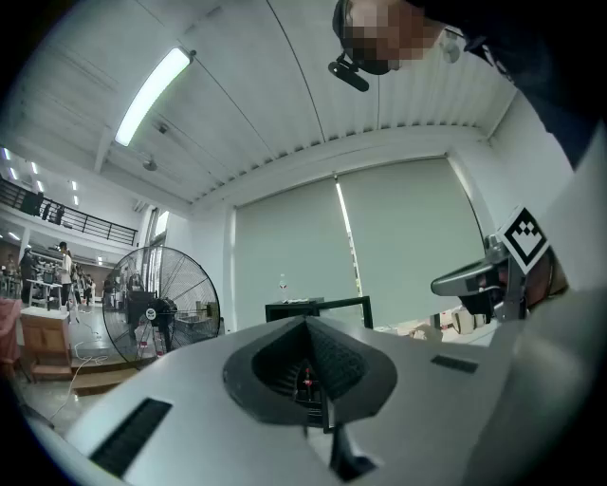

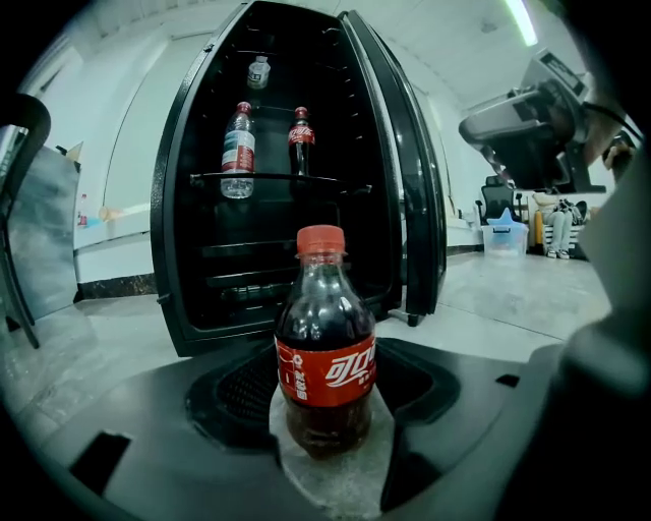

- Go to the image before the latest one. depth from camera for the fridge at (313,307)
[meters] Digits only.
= 0.86
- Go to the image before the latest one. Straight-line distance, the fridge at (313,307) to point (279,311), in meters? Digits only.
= 0.30
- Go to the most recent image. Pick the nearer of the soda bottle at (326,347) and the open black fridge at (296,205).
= soda bottle
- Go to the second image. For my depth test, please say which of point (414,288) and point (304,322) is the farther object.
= point (414,288)
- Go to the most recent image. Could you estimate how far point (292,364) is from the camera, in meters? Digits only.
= 0.07
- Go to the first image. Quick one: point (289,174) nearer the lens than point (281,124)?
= no
